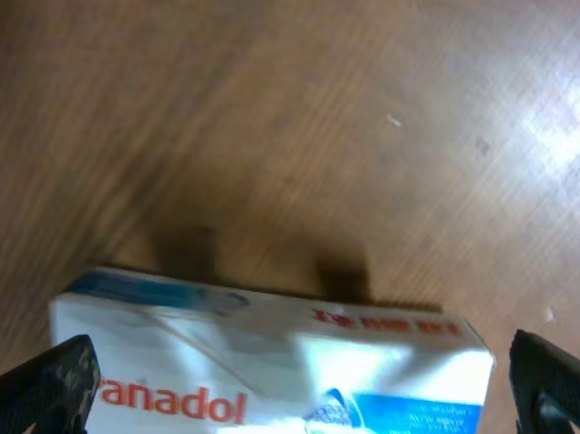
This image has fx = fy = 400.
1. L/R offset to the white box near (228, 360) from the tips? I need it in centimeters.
left 1.6
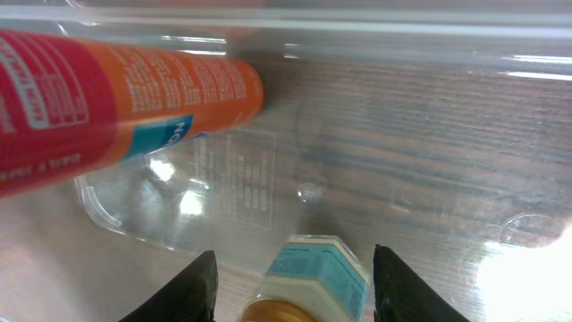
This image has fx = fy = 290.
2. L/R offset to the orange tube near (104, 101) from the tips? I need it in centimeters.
left 3.3
